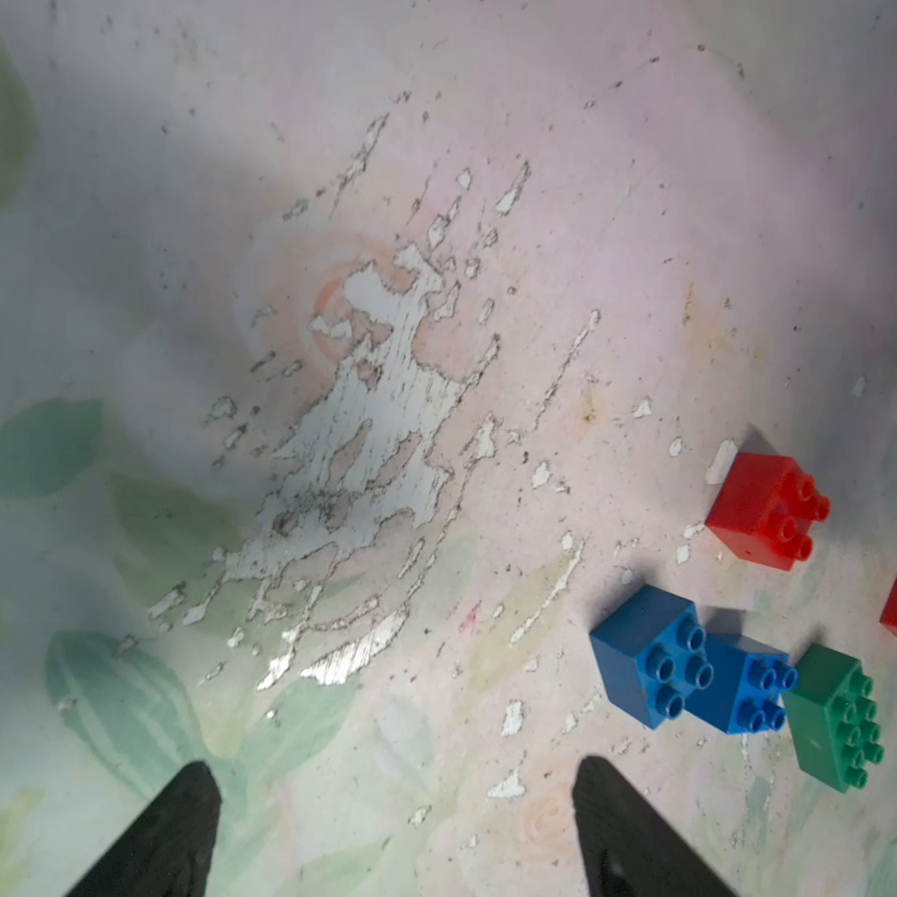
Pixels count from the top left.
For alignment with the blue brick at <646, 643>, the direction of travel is right.
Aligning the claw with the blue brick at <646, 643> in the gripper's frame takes 3.3 inches right and 1.2 inches down.
